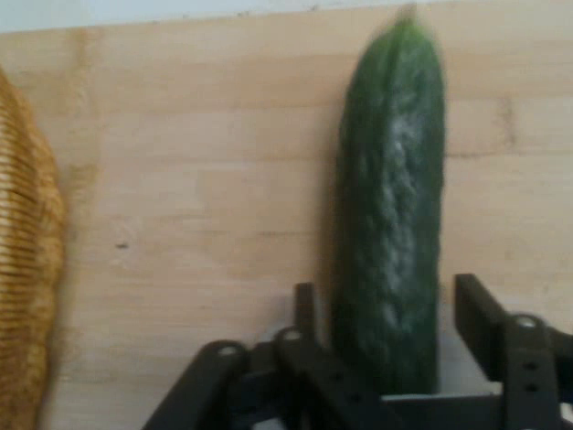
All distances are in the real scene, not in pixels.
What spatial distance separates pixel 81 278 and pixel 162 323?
3.8 cm

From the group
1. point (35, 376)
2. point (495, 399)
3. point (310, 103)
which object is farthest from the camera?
point (310, 103)

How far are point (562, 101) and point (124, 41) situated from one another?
7.23 inches

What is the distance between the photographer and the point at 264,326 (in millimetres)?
202

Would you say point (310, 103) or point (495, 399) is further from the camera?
point (310, 103)

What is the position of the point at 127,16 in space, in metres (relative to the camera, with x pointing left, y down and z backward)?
(0.074, -0.093, -0.260)

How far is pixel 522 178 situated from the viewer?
0.202 metres

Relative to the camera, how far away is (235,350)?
130 millimetres

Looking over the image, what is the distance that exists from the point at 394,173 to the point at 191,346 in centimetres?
9.9

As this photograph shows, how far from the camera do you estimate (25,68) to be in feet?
0.836

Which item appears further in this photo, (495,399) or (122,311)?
(122,311)

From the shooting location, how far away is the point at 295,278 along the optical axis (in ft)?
0.671

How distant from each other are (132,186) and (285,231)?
6.7 cm

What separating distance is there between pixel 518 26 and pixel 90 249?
0.622 feet

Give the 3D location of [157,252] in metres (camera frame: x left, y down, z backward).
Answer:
(0.050, 0.015, -0.217)

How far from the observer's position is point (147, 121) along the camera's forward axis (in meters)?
0.235

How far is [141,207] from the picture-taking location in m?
0.223

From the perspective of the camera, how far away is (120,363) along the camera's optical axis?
207mm

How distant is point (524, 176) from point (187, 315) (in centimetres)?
13.4

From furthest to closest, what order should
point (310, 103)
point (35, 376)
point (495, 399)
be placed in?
point (310, 103) > point (35, 376) > point (495, 399)

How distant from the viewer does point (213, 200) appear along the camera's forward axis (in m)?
0.219

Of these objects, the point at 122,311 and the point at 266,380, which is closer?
the point at 266,380

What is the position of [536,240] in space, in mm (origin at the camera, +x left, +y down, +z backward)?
(-87, 9, -195)
